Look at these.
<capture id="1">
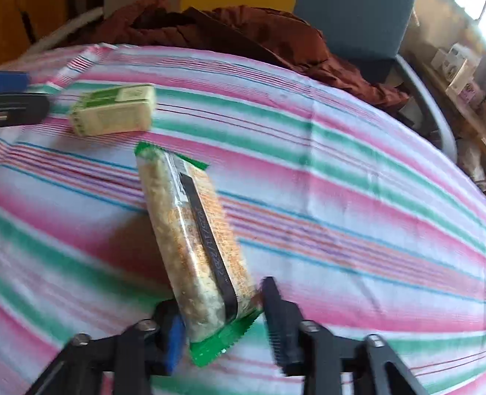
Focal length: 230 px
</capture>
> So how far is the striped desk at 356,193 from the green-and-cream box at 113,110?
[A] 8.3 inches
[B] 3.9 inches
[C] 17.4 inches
A
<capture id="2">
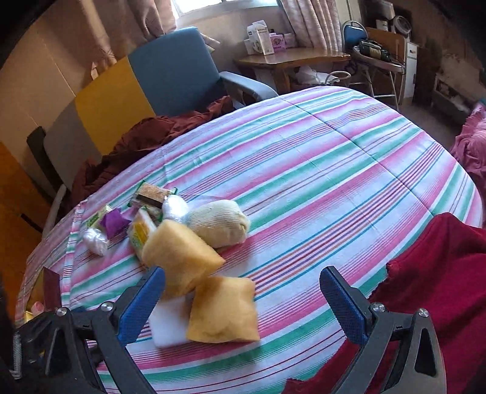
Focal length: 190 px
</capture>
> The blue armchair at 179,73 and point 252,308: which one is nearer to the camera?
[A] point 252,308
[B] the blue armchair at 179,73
A
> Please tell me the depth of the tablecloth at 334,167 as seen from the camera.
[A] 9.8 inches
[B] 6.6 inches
A
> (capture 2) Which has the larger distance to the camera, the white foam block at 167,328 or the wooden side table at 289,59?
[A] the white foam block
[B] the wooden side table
B
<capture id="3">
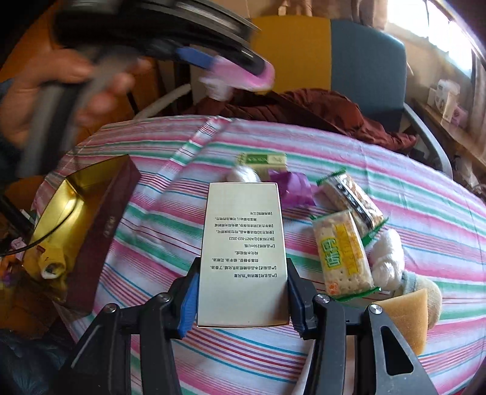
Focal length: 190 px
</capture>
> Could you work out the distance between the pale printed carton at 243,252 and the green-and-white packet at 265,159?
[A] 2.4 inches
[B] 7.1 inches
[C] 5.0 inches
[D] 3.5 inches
B
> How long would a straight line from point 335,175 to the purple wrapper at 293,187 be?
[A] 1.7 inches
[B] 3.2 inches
B
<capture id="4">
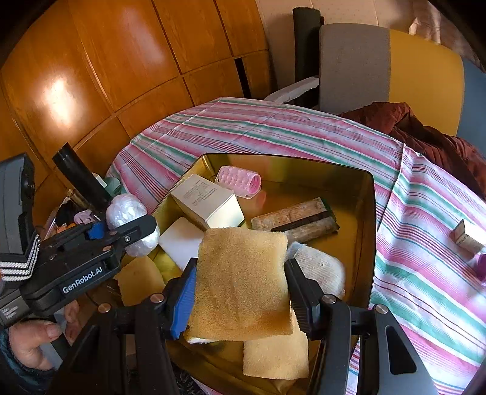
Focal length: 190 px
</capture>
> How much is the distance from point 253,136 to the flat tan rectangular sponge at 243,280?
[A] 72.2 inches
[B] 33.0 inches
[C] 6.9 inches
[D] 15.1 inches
D
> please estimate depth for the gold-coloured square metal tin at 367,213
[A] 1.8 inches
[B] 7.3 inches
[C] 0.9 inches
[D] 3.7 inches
B
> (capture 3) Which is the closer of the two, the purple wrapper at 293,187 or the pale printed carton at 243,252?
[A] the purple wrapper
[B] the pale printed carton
B
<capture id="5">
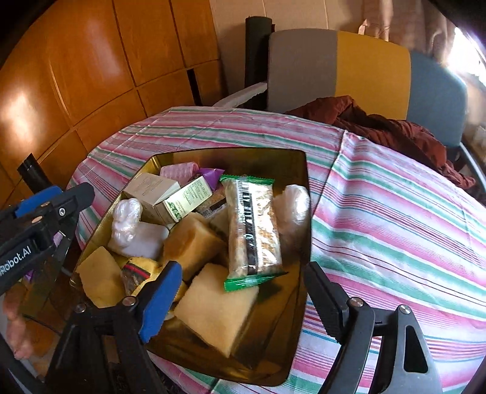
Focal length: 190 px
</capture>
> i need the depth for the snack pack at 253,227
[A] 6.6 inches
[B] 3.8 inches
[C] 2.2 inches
A
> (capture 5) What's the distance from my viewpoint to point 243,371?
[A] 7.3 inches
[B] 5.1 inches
B
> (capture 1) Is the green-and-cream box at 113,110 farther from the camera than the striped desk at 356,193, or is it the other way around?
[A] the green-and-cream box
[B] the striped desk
B
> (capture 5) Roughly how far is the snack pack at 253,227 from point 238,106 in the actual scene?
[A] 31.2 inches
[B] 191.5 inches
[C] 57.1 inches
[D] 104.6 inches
A
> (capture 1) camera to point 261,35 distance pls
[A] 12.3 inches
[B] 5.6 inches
A
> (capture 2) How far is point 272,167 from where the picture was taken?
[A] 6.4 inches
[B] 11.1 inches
B
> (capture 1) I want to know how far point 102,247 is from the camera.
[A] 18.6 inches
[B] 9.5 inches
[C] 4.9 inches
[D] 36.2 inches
C
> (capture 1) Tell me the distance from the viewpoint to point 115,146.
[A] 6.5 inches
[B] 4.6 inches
A
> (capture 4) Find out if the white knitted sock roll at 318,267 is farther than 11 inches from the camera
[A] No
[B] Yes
A
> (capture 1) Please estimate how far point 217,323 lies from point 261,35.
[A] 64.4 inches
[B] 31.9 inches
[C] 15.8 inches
C
